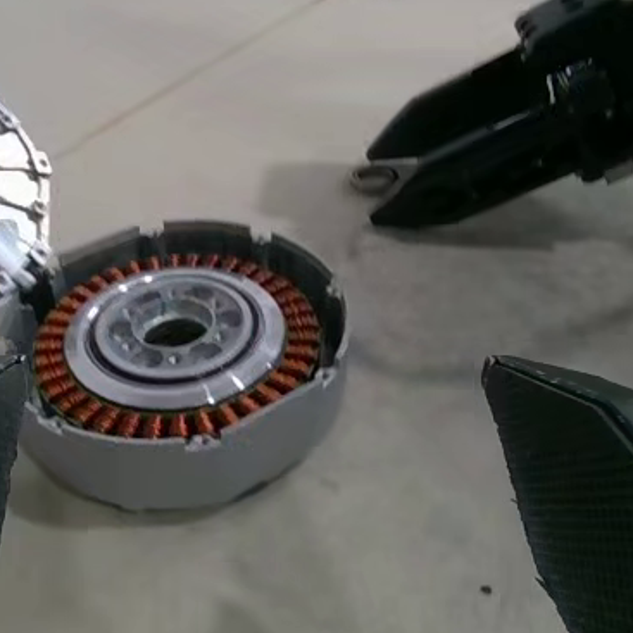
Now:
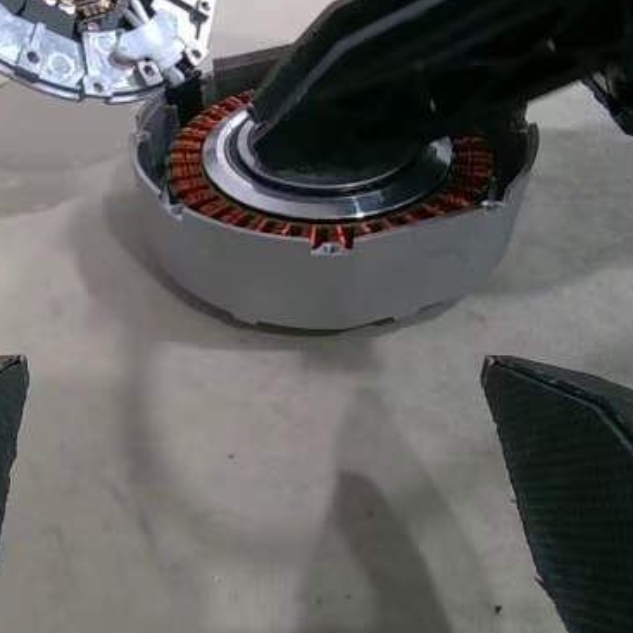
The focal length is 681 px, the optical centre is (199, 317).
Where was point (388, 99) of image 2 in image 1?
moved
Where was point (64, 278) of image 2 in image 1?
out of view
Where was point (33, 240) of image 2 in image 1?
out of view
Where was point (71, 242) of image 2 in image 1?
out of view
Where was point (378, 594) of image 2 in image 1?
out of view
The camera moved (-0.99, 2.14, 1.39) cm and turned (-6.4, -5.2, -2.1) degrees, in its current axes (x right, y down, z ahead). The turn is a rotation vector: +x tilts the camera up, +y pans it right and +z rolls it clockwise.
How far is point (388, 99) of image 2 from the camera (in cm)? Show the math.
Same point in image 1: it moved, so can't triangulate
Depth by eye ≈ 13.2 cm
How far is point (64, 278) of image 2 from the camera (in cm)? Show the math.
Same point in image 1: out of view, so can't triangulate
Depth by eye ≈ 17.8 cm
